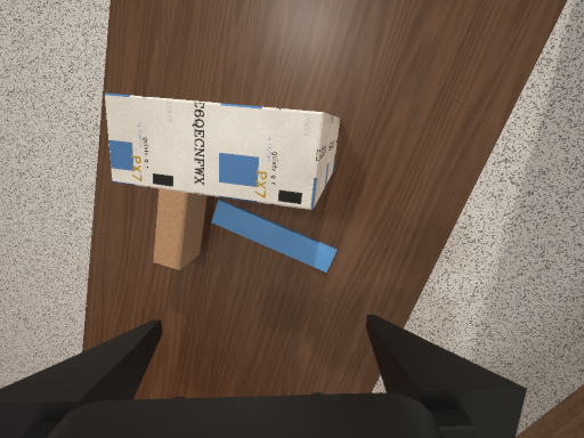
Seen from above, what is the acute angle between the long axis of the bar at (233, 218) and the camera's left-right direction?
about 21°
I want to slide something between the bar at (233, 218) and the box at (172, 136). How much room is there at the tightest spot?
about 1.3 inches
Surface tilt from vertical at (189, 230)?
about 1°
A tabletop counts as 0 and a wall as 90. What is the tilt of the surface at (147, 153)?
about 0°
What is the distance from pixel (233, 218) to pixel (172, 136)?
about 5.1 inches
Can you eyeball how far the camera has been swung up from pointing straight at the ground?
about 20°
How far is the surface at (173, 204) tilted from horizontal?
about 0°
